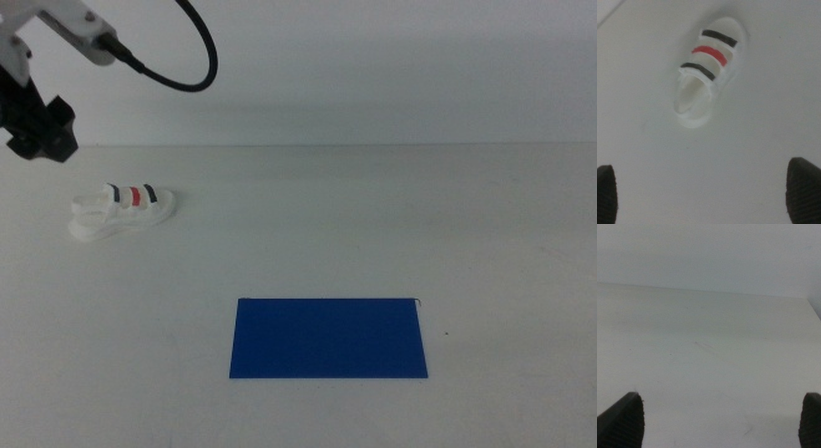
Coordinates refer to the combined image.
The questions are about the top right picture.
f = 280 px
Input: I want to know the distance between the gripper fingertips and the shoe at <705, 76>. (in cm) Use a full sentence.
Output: The distance from the fingertips to the shoe at <705, 76> is 17.4 cm.
